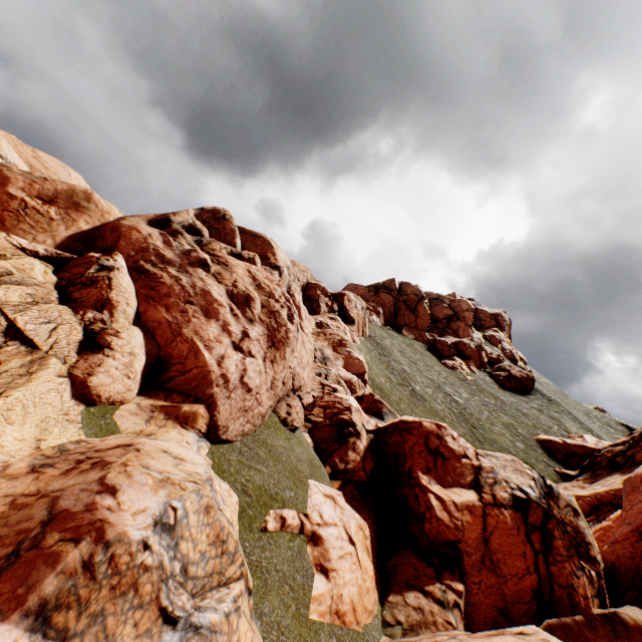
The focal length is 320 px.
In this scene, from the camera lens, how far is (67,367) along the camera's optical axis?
25.1 feet

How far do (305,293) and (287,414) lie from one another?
29.6 meters

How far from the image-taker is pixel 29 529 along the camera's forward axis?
13.1ft

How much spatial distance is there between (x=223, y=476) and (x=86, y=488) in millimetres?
4614

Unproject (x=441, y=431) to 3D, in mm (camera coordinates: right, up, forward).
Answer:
(5195, -4764, 13797)

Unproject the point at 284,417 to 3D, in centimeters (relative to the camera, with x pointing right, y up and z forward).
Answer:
(-143, -378, 1255)

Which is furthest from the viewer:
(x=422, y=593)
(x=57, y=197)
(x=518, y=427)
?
(x=518, y=427)

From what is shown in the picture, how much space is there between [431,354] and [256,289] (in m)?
51.2

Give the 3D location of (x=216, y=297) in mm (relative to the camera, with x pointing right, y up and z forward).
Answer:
(-3740, 841, 11453)

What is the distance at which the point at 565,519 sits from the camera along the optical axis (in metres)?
13.7

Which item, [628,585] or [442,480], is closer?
[442,480]

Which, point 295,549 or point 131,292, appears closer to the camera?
point 295,549

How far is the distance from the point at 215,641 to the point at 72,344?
24.1ft

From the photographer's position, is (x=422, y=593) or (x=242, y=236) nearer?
(x=422, y=593)

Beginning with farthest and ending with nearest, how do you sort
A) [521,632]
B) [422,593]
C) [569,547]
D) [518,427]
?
[518,427]
[569,547]
[422,593]
[521,632]

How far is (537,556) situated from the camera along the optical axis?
11570 mm

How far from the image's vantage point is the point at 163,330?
1011 centimetres

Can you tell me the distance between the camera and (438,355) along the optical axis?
60.1 meters

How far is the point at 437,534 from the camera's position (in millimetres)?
10938

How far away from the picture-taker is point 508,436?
3812 cm

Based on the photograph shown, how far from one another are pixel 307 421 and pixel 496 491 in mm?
8041

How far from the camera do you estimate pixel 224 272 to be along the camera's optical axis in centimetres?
1279

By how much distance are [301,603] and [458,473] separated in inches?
320
